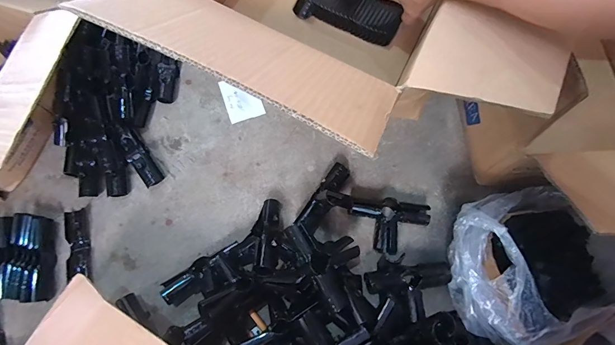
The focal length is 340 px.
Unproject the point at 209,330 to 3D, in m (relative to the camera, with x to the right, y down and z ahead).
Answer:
(-0.130, 0.209, 0.452)

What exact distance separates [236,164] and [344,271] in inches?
10.52

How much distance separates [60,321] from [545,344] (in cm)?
60.6

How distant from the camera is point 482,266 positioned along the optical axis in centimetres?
47.5

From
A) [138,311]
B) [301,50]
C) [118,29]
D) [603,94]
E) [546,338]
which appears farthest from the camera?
[603,94]

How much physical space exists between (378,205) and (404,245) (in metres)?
0.081

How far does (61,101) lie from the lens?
59.4 centimetres

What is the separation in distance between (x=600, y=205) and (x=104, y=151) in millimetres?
710

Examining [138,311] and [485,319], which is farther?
[138,311]

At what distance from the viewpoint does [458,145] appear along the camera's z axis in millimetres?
618

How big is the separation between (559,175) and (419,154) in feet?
0.736

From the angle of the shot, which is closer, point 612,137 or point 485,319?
point 485,319

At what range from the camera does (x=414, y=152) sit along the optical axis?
0.620 metres

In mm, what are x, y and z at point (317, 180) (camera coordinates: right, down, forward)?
(18, 14, 607)

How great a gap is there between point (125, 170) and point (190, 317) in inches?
10.69

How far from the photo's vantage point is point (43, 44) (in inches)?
19.29

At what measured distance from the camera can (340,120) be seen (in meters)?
0.290

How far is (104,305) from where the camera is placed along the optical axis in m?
0.412

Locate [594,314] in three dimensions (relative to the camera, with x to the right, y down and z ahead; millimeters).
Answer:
(363, 180, 432)

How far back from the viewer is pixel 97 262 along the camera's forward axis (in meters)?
0.556

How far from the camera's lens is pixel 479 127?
0.540m

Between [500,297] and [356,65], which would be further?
[356,65]

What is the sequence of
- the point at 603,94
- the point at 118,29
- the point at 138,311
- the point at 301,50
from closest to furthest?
the point at 118,29 → the point at 301,50 → the point at 138,311 → the point at 603,94
